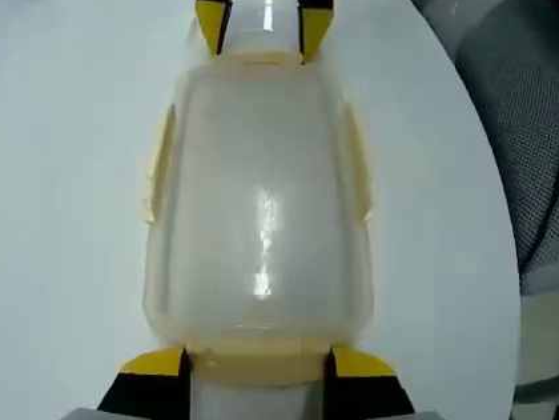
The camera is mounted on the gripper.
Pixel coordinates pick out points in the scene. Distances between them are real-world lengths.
Q: Based on this photo, what's the distance between point <341, 83> and point <415, 256>?
A: 134 mm
Q: Pick the farther one: point <218, 336> or point <368, 215>.
A: point <368, 215>
Q: Find the depth of point <415, 256>.
A: 153 mm
Q: Please determine whether point <302, 264> is closer to the camera than point <341, 83>. Reply YES or NO.
A: YES
